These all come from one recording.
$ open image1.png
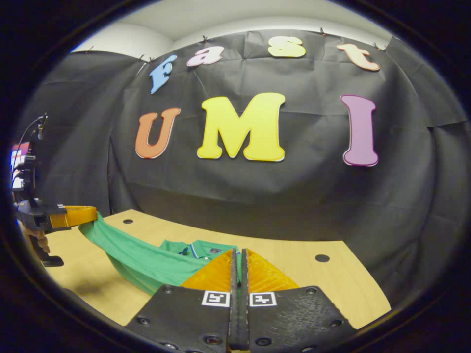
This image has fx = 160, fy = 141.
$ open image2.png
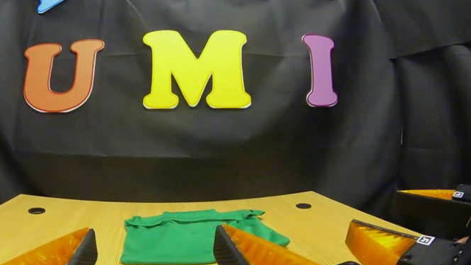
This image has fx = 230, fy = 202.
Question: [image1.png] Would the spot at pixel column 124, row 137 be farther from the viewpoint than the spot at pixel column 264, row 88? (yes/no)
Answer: yes

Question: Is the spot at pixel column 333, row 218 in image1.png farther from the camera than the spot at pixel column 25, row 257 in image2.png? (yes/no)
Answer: yes

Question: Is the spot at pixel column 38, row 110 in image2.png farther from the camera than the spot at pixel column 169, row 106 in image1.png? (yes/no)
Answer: no

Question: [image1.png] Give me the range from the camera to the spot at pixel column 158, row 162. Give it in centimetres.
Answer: 69.5 cm

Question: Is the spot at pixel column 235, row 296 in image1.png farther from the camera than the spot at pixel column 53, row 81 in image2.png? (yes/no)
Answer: no

